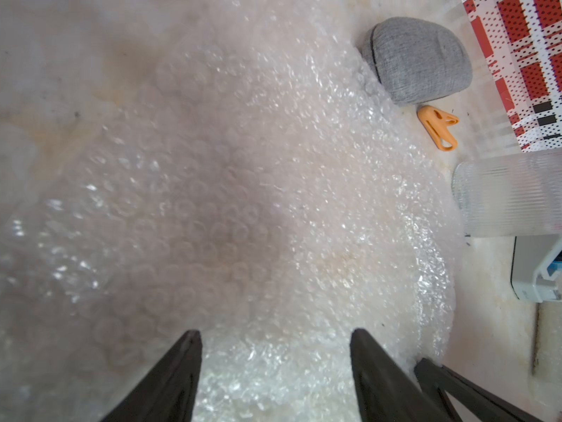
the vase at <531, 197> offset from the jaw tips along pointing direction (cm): 15.0
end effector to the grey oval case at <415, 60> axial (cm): 14.1
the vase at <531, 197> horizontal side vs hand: right
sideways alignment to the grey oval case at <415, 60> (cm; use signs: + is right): 10.6
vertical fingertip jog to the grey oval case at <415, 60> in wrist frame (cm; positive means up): 10.1
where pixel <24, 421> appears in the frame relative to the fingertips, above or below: below
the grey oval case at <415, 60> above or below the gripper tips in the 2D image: above
